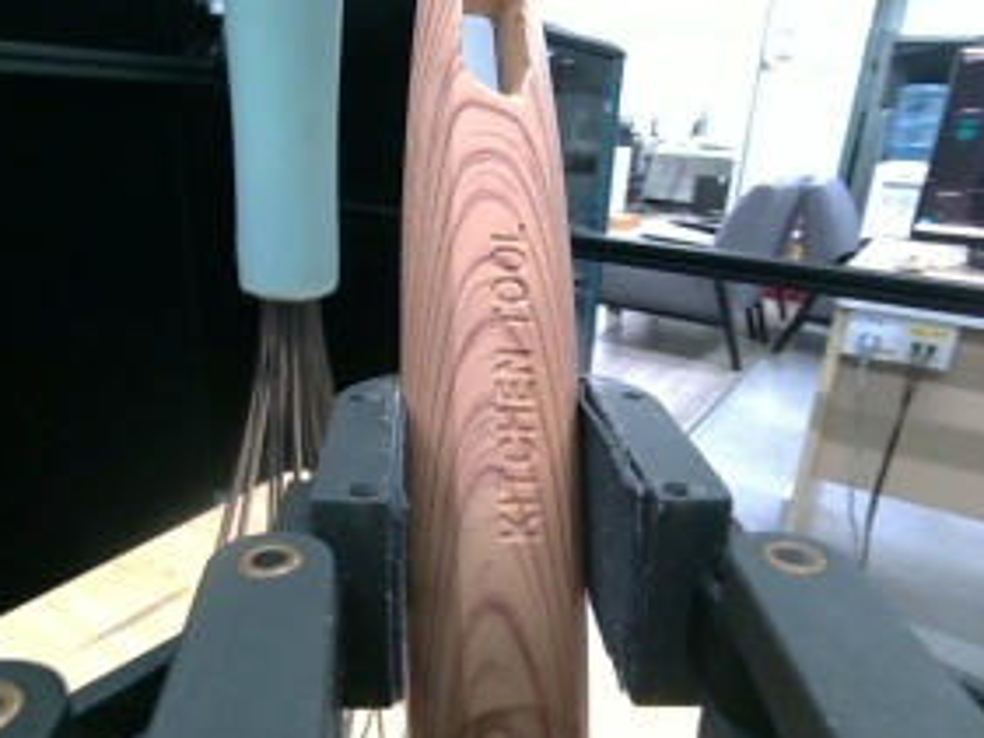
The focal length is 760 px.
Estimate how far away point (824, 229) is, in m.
3.001
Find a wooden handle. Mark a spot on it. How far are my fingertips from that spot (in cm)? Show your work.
Where the fingertips would meet: at (506, 463), depth ≈ 11.2 cm
Wooden handle: at (495, 627), depth ≈ 8.8 cm
Forward = object depth − fingertip depth = 8.8 − 11.2 = -2.4 cm
Right of the fingertips ≈ -0.3 cm
Down from the fingertips ≈ 1.8 cm
Total distance = √(forward² + right² + down²) = √((-2.4)² + (-0.3)² + 1.8²) = 3.0 cm
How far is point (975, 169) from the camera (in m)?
1.445
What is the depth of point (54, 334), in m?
1.197
